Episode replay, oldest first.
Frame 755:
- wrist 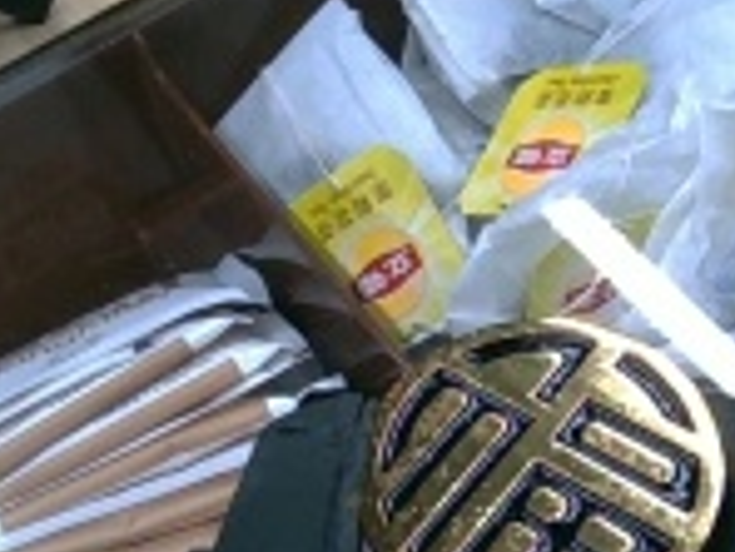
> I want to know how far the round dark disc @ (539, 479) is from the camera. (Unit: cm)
approximately 9.0 cm
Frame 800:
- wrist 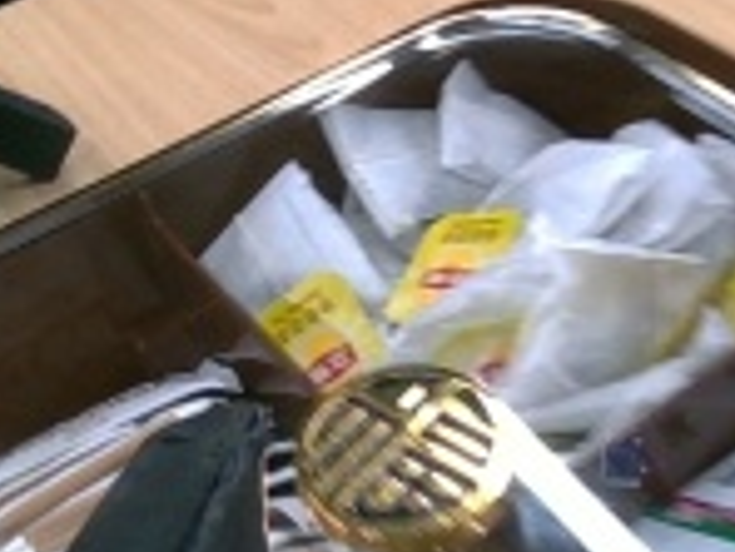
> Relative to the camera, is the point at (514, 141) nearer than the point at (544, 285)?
no
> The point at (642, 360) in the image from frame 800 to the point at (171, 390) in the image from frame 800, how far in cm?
approximately 10.5 cm
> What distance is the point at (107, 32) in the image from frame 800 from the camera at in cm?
approximately 43.7 cm
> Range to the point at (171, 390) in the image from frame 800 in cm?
approximately 24.6 cm
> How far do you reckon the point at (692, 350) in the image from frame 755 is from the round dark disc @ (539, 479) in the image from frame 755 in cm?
approximately 6.4 cm
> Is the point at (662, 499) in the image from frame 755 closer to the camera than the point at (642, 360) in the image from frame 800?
yes
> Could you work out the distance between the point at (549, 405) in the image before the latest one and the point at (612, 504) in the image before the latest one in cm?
approximately 1.1 cm
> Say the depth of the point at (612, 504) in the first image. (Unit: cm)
approximately 8.7 cm
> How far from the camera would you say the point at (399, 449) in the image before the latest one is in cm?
approximately 9.4 cm
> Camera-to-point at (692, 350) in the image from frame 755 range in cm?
approximately 14.6 cm
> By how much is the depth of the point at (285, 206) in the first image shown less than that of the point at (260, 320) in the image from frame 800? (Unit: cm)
5.4 cm
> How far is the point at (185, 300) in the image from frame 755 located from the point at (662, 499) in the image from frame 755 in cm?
approximately 11.6 cm
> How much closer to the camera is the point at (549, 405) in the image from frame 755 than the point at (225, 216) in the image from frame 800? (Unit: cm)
17.7 cm
